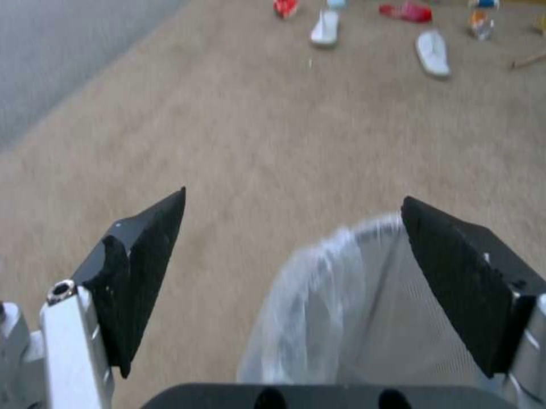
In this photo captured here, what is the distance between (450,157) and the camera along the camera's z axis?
693mm

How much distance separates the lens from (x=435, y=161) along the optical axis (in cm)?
68.6

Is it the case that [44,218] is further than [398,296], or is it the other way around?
[44,218]

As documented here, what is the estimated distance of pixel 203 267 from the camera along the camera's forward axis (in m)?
0.536

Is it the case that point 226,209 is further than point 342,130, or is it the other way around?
point 342,130

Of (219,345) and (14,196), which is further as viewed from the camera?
(14,196)

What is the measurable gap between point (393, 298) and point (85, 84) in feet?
3.558

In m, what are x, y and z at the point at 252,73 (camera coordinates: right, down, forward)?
(-0.069, -0.343, 0.950)

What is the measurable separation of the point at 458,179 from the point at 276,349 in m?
0.640

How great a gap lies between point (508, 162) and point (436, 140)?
0.545 ft

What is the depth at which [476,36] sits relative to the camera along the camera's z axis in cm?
106.9

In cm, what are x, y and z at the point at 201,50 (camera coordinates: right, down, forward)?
(-27.7, -45.2, 105.9)

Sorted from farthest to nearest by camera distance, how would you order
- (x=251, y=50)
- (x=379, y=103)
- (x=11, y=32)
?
(x=11, y=32) > (x=251, y=50) > (x=379, y=103)

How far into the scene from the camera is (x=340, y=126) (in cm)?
77.2

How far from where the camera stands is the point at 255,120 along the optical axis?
2.618 ft

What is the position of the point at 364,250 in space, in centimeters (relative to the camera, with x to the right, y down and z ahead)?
(8.8, 3.2, 26.1)

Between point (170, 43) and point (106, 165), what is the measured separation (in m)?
0.576

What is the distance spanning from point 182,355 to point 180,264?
0.462 feet

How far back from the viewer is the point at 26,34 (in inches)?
47.26

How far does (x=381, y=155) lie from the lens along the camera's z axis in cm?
70.2

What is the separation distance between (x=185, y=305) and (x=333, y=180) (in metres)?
0.388

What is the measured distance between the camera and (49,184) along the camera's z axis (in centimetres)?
66.7

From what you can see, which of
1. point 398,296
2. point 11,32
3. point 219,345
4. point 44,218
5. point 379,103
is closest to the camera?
point 398,296
